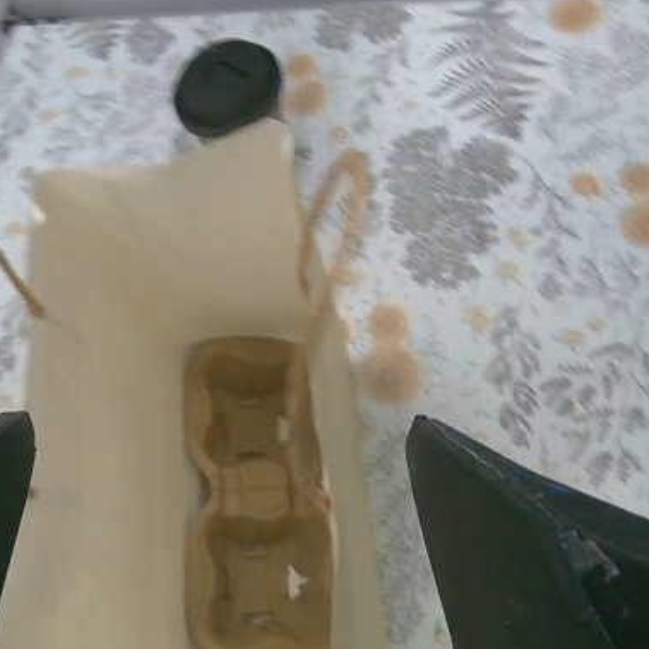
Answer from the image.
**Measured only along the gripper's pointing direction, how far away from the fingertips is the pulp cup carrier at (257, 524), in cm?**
11.1 cm

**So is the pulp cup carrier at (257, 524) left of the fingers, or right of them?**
right

